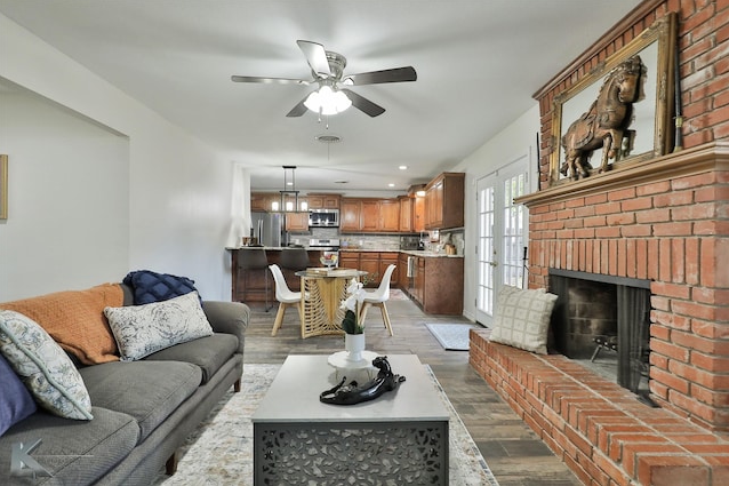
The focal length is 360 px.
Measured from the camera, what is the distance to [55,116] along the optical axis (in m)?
3.24

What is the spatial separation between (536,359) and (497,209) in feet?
7.31

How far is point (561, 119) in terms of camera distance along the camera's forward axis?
8.94 ft

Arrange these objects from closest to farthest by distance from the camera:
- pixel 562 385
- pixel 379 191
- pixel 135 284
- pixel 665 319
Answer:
pixel 665 319 < pixel 562 385 < pixel 135 284 < pixel 379 191

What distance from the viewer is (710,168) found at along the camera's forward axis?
4.83 ft

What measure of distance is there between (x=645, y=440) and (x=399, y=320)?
3683 millimetres

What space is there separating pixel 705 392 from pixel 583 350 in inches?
39.2

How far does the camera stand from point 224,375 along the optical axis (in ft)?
7.60

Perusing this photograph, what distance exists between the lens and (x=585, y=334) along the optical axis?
2.47 meters

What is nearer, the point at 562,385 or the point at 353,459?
the point at 353,459

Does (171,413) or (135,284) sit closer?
(171,413)

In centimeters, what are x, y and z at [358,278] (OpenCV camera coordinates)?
(-8, 44, 448)

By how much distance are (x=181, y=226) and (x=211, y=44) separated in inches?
94.6

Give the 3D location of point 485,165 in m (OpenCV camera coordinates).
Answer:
(1.56, -1.01, 4.64)

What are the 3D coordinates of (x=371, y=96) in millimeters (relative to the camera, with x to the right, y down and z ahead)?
(65, -1262, 3097)

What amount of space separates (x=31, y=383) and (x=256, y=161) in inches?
200

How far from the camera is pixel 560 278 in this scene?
267 centimetres

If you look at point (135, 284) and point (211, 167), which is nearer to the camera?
point (135, 284)

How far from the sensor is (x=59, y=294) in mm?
1902

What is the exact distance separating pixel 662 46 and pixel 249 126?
3.58 m

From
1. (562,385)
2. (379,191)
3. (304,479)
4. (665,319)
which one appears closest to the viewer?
(304,479)

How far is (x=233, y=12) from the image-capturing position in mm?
1973

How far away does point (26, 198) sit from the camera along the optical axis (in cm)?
320
